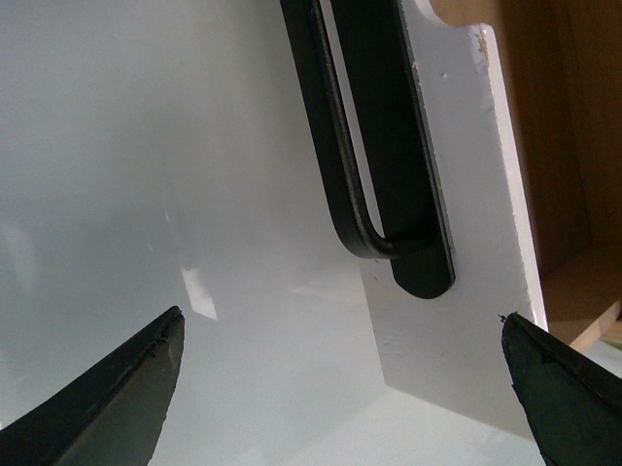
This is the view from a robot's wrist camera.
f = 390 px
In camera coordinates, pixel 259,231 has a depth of 11 in.
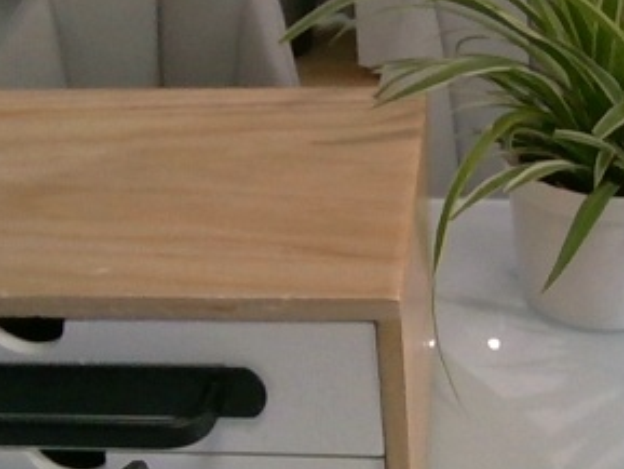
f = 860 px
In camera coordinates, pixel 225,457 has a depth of 17 in.
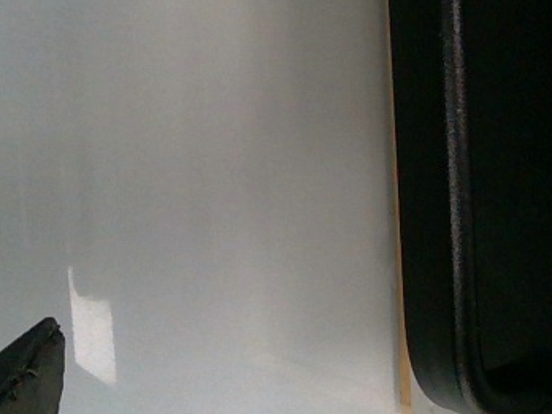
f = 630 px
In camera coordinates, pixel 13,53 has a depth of 9 in.
